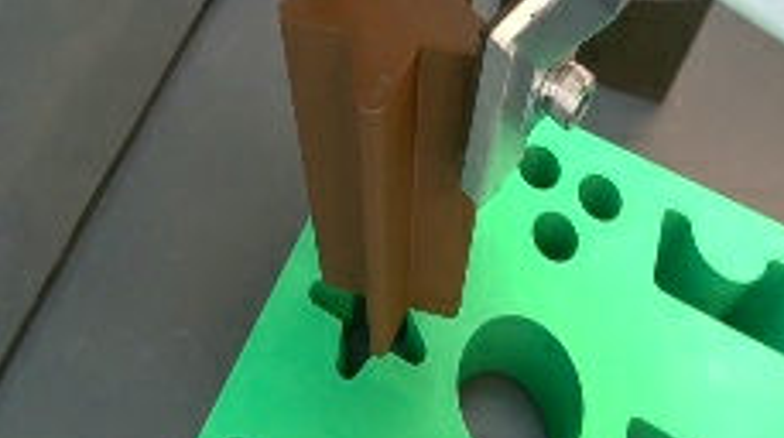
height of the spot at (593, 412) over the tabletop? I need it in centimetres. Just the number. 4.9
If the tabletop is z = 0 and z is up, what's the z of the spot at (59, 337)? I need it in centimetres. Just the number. 0.0
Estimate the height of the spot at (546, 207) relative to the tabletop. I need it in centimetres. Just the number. 4.9
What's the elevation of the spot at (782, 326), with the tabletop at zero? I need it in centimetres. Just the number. 3.9
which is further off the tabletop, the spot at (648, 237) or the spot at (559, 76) spot at (559, 76)
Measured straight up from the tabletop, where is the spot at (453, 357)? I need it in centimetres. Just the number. 4.9
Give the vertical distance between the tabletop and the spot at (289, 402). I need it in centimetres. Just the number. 4.9
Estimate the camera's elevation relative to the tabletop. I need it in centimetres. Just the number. 26.7
